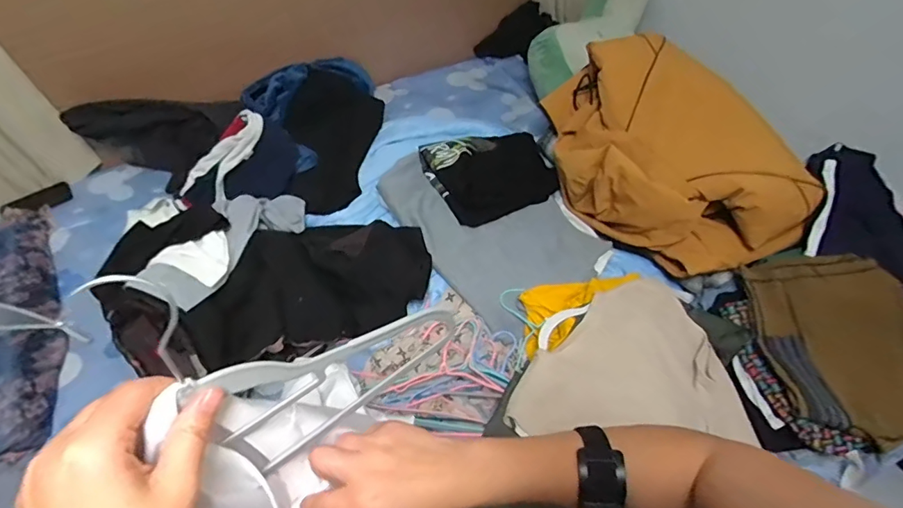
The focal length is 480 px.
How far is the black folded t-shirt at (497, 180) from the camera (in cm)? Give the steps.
Endpoints: (435, 188), (542, 149)
Physical span ≈ 28.1 cm
Span in the image = √((542 − 435)² + (188 − 149)²) = 114 px
Distance from the camera = focal length × physical span / span in the image = 480 × 28.1 / 114 = 118.3 cm
